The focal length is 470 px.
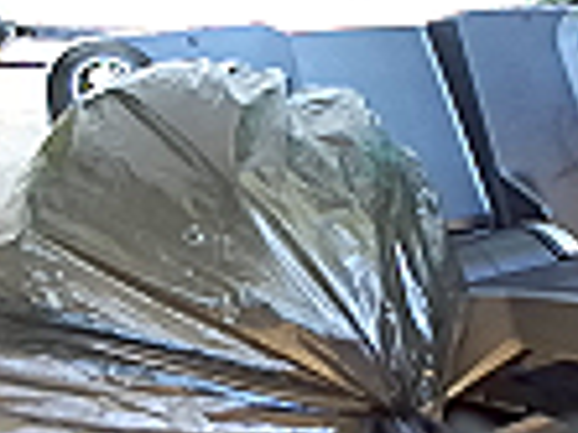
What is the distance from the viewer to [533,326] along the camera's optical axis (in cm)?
24.0

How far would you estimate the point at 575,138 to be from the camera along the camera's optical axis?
518 millimetres

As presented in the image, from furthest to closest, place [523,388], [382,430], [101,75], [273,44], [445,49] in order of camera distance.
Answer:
[445,49] → [273,44] → [101,75] → [523,388] → [382,430]

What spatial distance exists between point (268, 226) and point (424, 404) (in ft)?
0.234

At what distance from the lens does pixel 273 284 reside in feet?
0.463

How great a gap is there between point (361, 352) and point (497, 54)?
49.2 cm

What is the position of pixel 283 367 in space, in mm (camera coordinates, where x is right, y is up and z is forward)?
(-1, -43, 134)

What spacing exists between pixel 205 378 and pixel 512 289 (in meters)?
0.196

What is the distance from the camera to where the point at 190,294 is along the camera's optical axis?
0.144 meters

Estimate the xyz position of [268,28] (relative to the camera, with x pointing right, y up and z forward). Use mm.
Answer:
(-21, 189, 475)

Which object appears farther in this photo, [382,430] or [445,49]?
[445,49]

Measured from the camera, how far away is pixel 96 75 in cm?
41.2

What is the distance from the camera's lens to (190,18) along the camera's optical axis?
753 millimetres

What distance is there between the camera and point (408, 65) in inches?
21.28

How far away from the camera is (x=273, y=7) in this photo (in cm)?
78.7

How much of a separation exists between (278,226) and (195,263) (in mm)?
28

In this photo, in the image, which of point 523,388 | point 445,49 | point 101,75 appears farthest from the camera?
point 445,49

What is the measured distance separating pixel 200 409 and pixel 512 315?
186 mm

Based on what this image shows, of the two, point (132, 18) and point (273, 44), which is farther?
point (132, 18)

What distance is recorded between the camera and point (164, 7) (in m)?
0.739

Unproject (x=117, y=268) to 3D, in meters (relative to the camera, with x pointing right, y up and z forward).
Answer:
(-0.054, -0.016, 0.150)

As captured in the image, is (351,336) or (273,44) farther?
(273,44)

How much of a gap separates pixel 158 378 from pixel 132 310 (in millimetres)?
22
